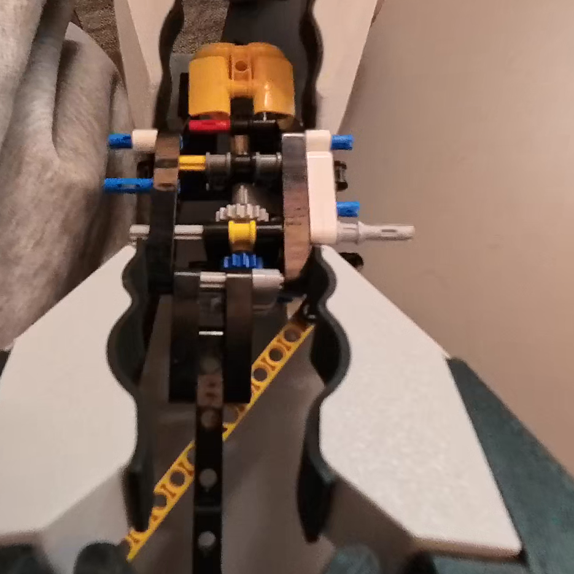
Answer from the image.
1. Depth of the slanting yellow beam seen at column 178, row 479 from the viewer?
Estimated at 0.149 m.
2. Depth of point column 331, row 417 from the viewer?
Estimated at 0.080 m.
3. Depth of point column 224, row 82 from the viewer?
Estimated at 0.178 m.
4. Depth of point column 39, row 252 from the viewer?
Estimated at 0.183 m.
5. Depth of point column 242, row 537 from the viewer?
Estimated at 0.174 m.
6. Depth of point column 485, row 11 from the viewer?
Estimated at 0.229 m.
